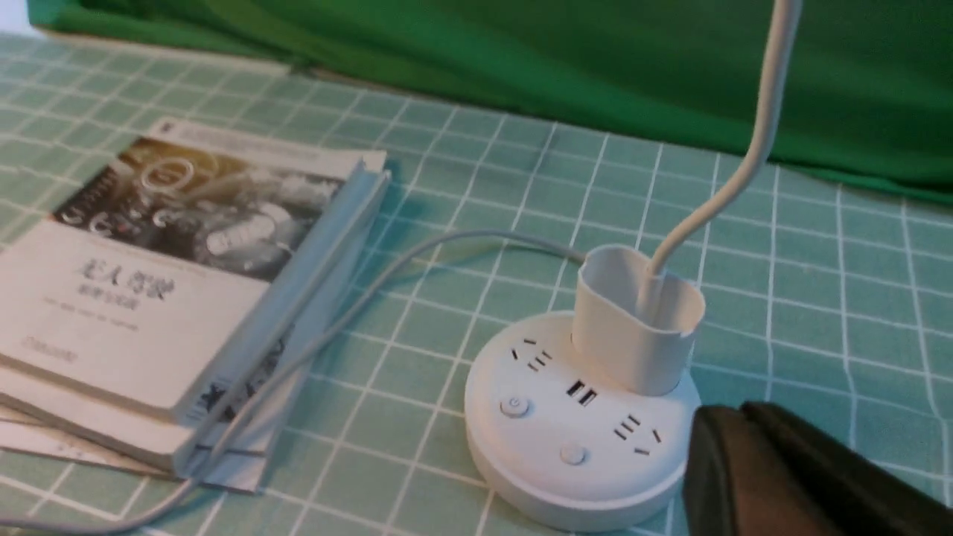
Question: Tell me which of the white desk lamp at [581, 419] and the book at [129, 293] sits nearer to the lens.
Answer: The white desk lamp.

